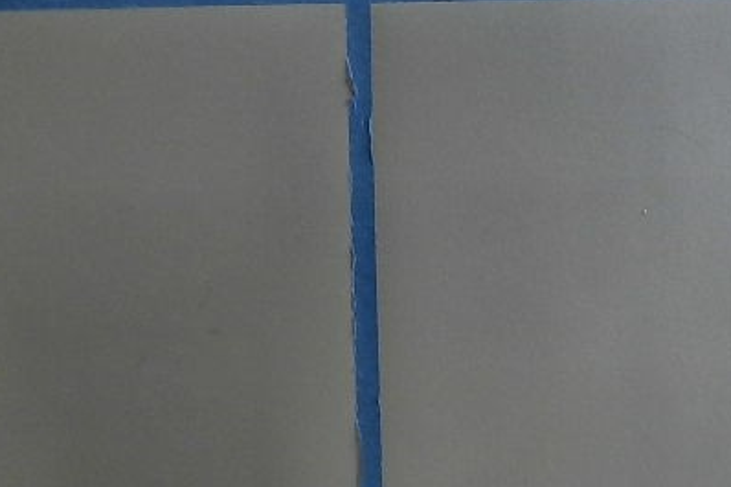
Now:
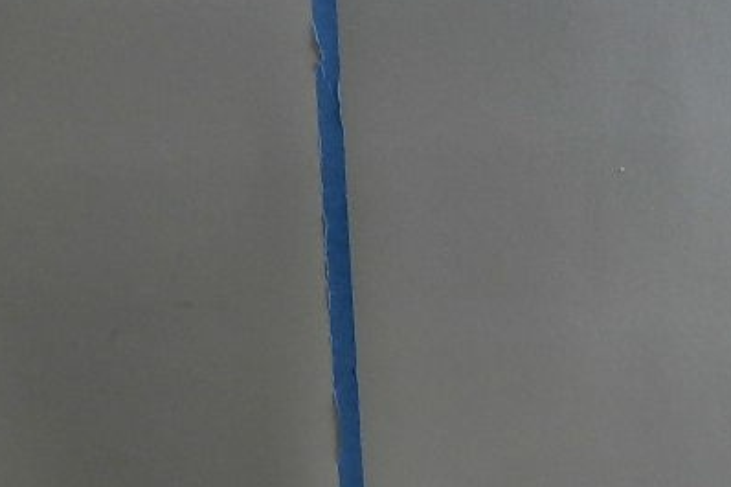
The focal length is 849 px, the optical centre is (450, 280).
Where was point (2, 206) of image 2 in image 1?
[36, 230]
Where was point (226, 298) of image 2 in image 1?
[254, 326]
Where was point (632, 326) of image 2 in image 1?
[651, 364]
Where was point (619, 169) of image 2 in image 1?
[643, 211]
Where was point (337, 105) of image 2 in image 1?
[368, 140]
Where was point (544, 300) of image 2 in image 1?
[565, 337]
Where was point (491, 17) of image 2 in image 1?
[521, 59]
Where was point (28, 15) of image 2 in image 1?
[68, 43]
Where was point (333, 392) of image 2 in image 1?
[356, 421]
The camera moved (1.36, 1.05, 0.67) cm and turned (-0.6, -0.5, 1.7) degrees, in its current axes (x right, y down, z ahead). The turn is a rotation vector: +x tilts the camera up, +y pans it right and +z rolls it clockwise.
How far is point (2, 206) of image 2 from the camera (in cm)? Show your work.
Match in image 1: (36, 230)
Lens distortion: small
Without the rotation = (36, 230) rotated by (0.6, 0.5, -1.7) degrees = (43, 233)
Disparity in x = 43 - 2 = 41 px
Pixels from centre = 43 - 450 = -407 px
Depth = (focal length * move right - pixels from centre * move ahead) / disparity = (849 * 1.36 - (-407) * 0.67) / 41 = (1154.64 - (-272.69)) / 41 = 1427.33 / 41 = 34.8 cm
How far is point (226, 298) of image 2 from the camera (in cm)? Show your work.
Match in image 1: (254, 326)
Lens distortion: small
Without the rotation = (254, 326) rotated by (0.6, 0.5, -1.7) degrees = (263, 323)
Disparity in x = 263 - 226 = 37 px
Pixels from centre = 263 - 450 = -187 px
Depth = (focal length * move right - pixels from centre * move ahead) / disparity = (849 * 1.36 - (-187) * 0.67) / 37 = (1154.64 - (-125.29)) / 37 = 1279.93 / 37 = 34.6 cm
